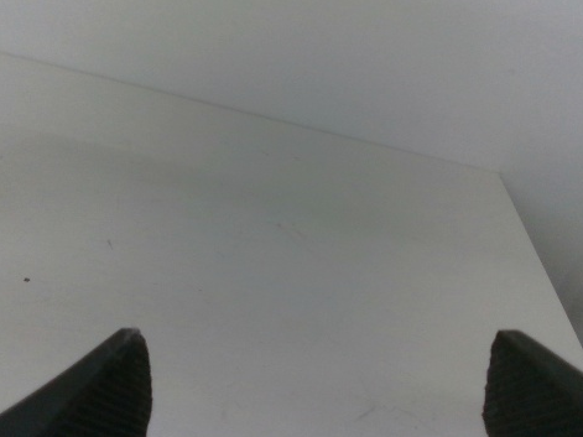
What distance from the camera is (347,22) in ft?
1.902

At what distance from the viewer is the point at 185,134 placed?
0.556m

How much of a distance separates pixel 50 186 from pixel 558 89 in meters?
0.504

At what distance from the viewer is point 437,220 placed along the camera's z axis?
51.9 cm

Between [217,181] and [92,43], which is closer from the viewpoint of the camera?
[217,181]

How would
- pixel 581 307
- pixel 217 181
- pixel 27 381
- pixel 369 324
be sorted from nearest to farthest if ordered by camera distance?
pixel 27 381
pixel 369 324
pixel 217 181
pixel 581 307

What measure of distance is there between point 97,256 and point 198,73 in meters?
0.319

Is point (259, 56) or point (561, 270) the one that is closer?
point (259, 56)

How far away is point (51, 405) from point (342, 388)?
257mm

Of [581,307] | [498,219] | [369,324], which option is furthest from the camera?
[581,307]

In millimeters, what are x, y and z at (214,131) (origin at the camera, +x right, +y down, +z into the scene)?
(-79, -89, 577)

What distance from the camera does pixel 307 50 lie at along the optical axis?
60.2cm

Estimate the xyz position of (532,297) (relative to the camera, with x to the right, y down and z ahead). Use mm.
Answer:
(193, 63, 449)

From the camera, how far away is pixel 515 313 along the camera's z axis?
1.394 ft

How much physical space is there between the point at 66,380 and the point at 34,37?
63.0 centimetres

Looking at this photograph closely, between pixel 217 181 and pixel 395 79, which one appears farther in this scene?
pixel 395 79

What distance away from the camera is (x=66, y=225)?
1.292 feet

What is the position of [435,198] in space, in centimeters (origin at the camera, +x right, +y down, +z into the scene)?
(14.2, -2.0, 55.6)

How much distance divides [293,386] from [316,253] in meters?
0.133

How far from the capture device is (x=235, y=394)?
0.298 metres

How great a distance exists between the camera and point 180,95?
25.28 inches

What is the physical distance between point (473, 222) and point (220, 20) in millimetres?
332

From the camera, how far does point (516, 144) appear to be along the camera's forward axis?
62.7cm
